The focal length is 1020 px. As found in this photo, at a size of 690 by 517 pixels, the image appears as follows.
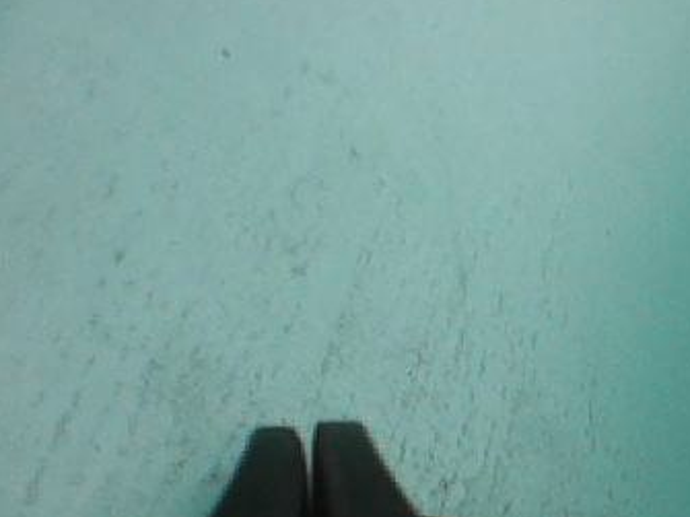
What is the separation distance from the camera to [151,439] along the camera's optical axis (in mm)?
318

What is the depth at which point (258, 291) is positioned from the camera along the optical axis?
0.353 m

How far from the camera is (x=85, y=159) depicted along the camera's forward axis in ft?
1.020

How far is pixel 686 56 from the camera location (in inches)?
22.78

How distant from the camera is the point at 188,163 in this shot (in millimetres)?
337

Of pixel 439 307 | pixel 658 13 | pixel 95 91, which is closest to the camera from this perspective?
pixel 95 91

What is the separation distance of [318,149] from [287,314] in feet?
0.211

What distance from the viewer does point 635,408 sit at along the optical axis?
0.510 meters

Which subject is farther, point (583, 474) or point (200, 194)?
point (583, 474)

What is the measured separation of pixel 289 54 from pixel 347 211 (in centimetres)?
6.3

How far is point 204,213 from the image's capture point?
340 millimetres

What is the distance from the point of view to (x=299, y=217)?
37.0cm

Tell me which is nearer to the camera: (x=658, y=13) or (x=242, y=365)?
(x=242, y=365)

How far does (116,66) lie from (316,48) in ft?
0.294

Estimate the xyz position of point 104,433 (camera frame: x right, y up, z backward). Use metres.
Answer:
(-0.073, -0.053, -0.307)

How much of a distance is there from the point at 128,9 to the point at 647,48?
0.324m

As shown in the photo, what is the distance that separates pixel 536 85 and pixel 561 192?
0.170 feet

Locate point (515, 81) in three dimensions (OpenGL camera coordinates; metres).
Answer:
(0.078, 0.081, -0.469)

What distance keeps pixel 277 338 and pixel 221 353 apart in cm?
2.5

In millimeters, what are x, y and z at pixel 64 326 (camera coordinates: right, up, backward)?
(-84, -20, -301)

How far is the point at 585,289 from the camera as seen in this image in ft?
1.609

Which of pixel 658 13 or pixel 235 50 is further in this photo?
pixel 658 13

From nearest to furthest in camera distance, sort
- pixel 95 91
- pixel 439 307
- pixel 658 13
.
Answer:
pixel 95 91 < pixel 439 307 < pixel 658 13
